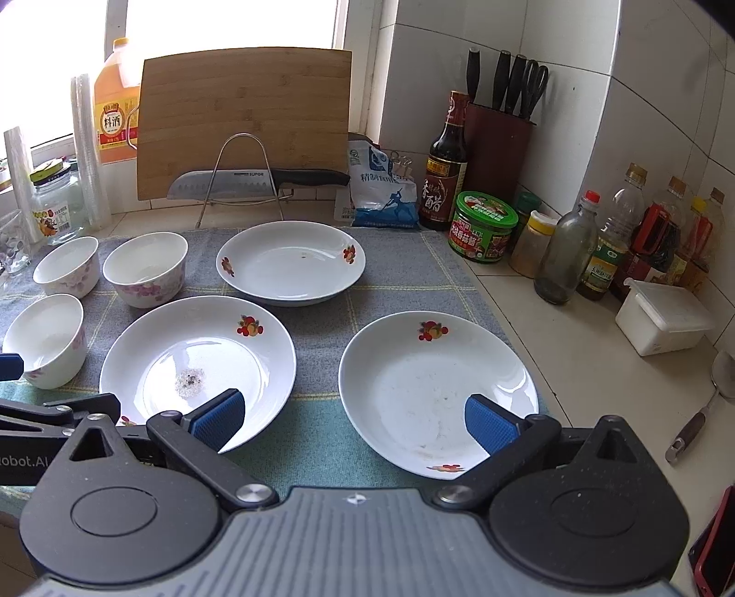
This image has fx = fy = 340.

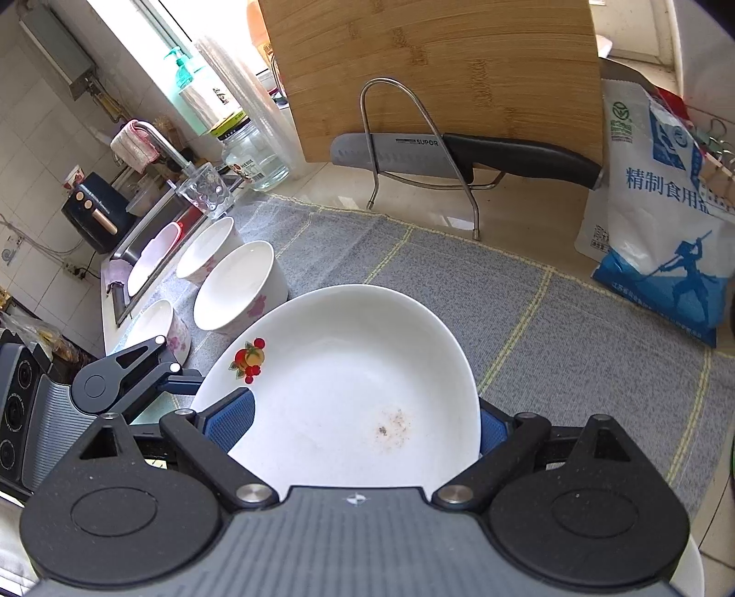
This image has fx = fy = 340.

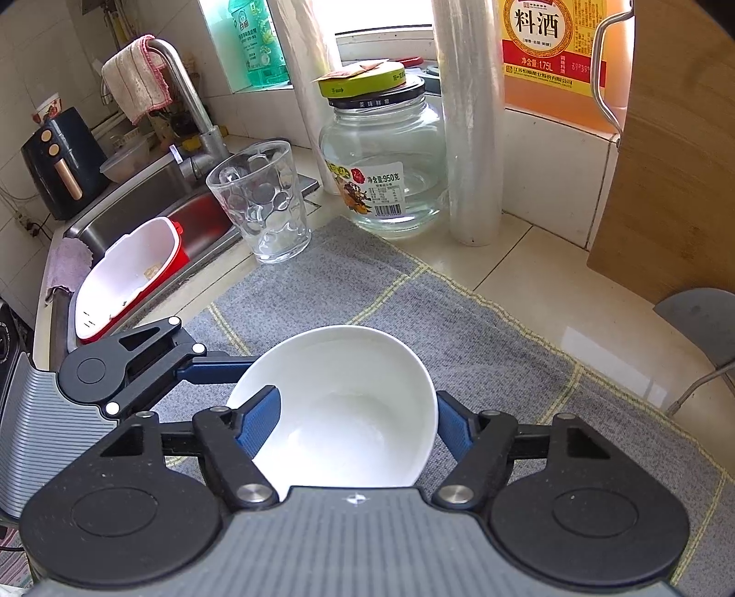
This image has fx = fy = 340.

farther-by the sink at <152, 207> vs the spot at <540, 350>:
55.6 cm.
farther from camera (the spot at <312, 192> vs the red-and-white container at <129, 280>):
The red-and-white container at <129, 280>.
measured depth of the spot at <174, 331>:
18.6 cm.
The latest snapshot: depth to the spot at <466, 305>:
24.1 cm.
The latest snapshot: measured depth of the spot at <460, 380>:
20.6 cm.
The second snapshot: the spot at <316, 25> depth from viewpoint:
26.4 cm.
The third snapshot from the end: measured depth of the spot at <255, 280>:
41.1 cm.
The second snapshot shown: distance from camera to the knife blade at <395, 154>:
31.0 cm.
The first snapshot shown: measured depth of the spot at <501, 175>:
53.2 cm.
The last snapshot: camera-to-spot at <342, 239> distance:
32.4 cm.
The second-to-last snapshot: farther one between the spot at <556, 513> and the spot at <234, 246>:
The spot at <234, 246>.
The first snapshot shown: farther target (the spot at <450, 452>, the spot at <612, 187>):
The spot at <612, 187>.
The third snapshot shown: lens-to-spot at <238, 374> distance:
17.8 cm.
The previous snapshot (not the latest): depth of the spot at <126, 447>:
6.7 cm.
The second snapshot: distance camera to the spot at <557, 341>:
20.6 cm.
